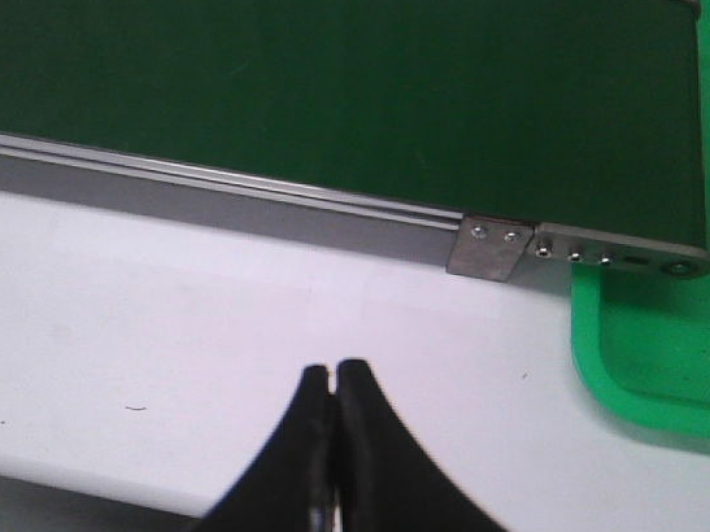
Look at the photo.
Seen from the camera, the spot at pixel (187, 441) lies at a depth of 32 centimetres.
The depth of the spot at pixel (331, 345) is 34 centimetres.
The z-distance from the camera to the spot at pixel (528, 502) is 32 centimetres.
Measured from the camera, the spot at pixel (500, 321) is 35 centimetres away.
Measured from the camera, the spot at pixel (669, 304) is 36 centimetres away.
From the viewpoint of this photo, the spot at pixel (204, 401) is 33 centimetres away.
